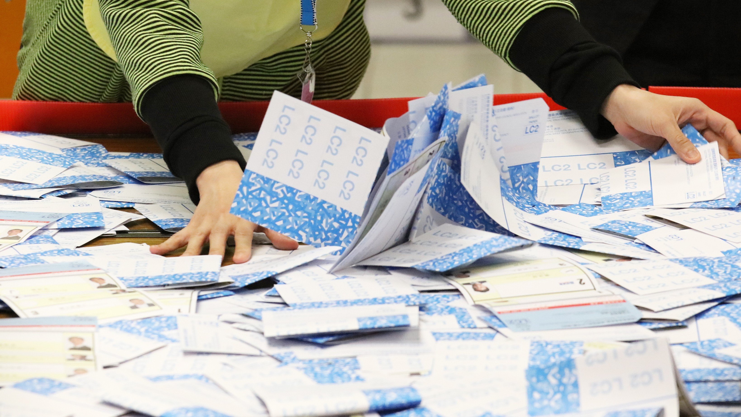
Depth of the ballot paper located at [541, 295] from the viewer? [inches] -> 36.7 inches
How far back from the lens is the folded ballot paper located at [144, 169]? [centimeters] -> 135.6 centimeters
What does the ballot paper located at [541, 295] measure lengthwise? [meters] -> 0.182 meters
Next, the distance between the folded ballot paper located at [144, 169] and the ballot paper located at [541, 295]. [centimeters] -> 64.6 centimeters
